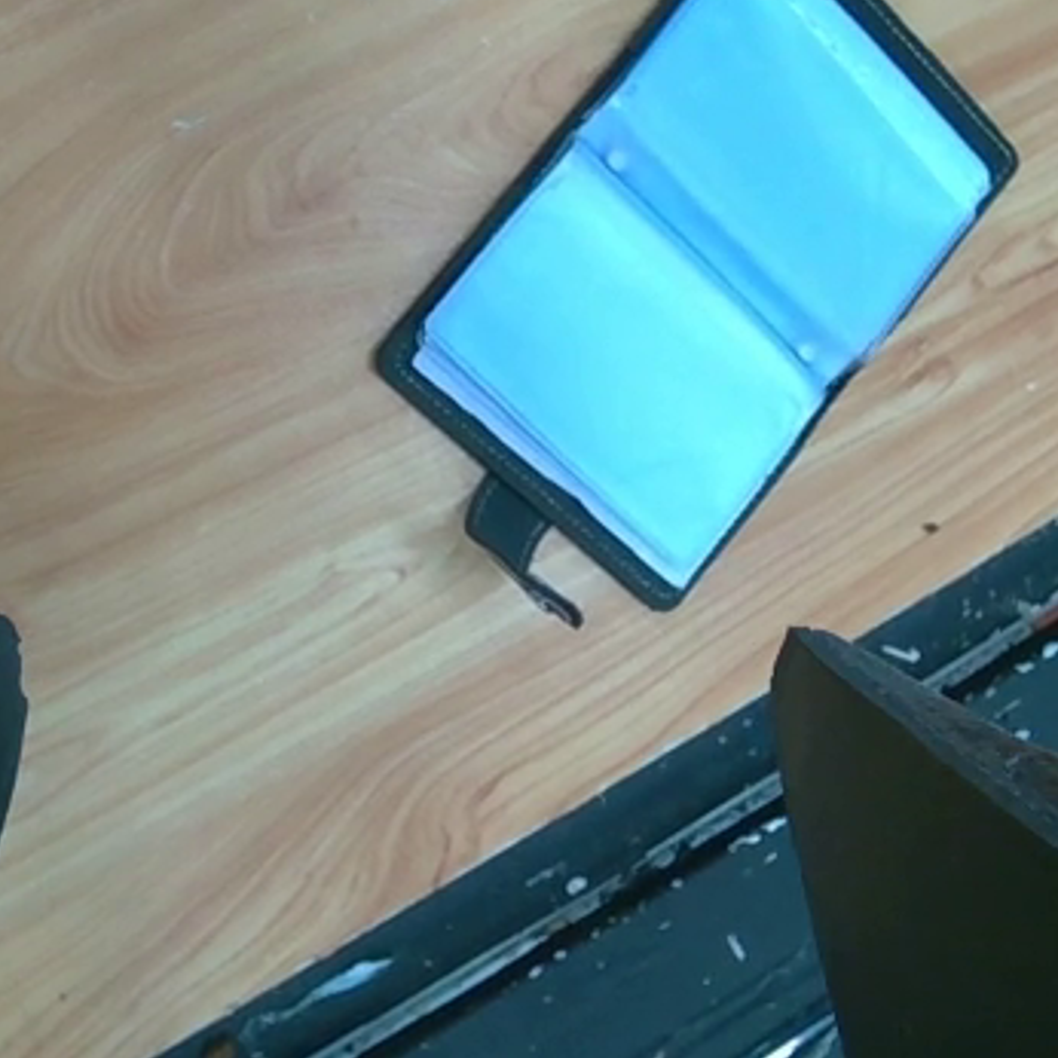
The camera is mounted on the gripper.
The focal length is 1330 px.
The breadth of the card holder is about 0.10 m.
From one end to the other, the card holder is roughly 0.17 m.
